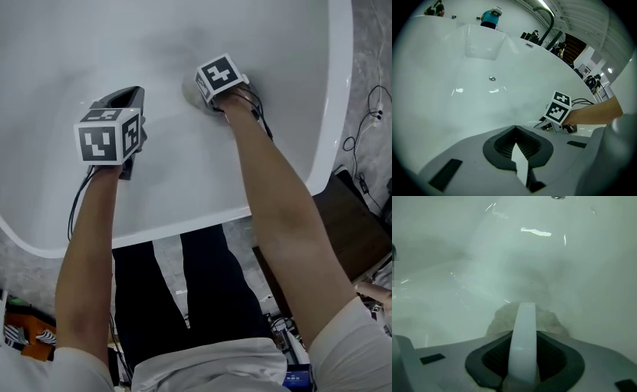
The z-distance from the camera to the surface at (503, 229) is 29.6 cm.
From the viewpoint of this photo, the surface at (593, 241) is 15.4 cm away.
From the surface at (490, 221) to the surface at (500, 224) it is 7.1 cm.
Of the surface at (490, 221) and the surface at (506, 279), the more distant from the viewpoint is the surface at (490, 221).
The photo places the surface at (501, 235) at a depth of 29.6 cm.
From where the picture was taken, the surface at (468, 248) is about 33.5 cm away.
